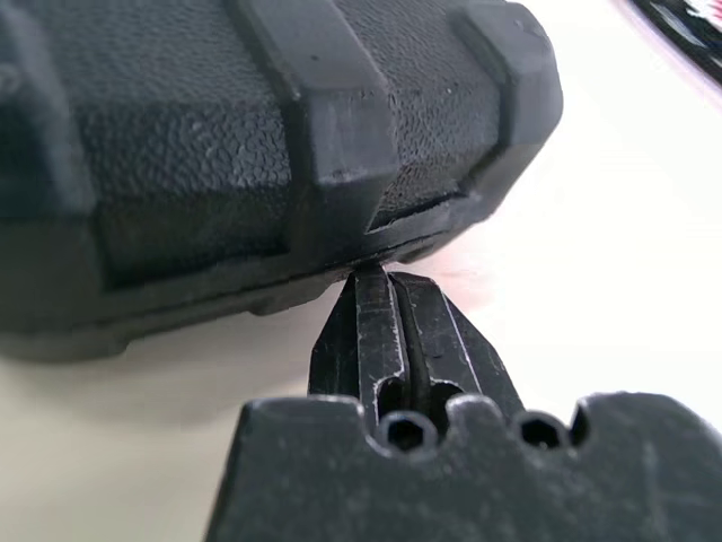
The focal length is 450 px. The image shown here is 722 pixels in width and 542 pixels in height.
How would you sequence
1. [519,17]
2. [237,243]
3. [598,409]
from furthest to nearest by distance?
[519,17], [237,243], [598,409]

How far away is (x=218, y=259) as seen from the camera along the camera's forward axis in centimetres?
7.0

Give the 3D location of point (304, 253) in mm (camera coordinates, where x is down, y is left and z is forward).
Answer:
(-2, 9, 76)

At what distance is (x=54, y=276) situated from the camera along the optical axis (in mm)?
68

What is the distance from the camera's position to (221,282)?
7.3 centimetres

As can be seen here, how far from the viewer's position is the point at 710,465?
0.04 metres

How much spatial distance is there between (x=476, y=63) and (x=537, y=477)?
6.7 centimetres

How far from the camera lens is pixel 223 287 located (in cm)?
7.4

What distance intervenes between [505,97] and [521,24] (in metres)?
0.02

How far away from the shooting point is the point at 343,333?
7.1 centimetres

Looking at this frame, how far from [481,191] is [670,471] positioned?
61mm

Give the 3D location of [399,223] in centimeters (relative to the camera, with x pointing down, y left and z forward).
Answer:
(-0.8, -0.8, 8.4)

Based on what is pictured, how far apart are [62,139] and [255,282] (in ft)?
0.11

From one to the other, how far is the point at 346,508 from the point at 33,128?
0.206 feet

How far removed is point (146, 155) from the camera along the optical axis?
0.204ft

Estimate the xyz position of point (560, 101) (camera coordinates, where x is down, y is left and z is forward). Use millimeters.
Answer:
(-34, -42, 91)

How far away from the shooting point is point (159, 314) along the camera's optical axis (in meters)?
0.07

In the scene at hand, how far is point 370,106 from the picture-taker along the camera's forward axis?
0.06 metres

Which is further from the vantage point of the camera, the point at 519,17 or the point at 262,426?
the point at 519,17

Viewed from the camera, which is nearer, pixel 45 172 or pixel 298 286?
pixel 45 172

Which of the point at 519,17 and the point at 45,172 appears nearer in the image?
the point at 45,172

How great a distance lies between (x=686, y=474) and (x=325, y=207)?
0.05 m

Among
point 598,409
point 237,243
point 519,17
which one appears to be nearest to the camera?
point 598,409
